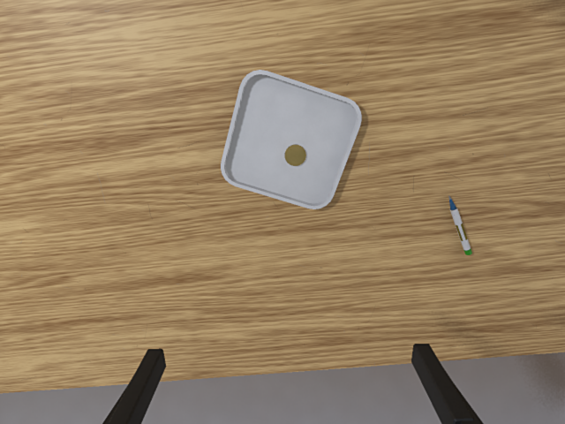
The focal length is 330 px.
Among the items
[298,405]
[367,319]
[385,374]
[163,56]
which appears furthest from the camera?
[385,374]

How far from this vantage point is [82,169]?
38.6cm

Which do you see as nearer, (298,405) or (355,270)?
(355,270)

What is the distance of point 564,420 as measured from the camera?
21.36 inches

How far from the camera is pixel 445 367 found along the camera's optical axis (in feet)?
2.191

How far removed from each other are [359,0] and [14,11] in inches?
13.75

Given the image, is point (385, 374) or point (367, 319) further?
point (385, 374)

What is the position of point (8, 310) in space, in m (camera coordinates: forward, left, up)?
(0.458, 0.386, -0.138)

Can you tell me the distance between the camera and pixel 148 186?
0.392 meters

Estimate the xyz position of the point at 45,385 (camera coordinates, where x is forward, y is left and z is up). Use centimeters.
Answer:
(50.5, 36.8, -26.9)

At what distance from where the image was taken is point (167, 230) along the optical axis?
16.17 inches

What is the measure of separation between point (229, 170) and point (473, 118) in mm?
279

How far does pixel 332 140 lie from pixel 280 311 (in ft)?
0.786

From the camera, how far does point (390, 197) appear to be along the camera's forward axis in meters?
0.390

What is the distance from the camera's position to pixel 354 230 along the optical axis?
405 mm

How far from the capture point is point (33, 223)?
412 mm

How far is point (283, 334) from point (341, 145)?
27.4 centimetres
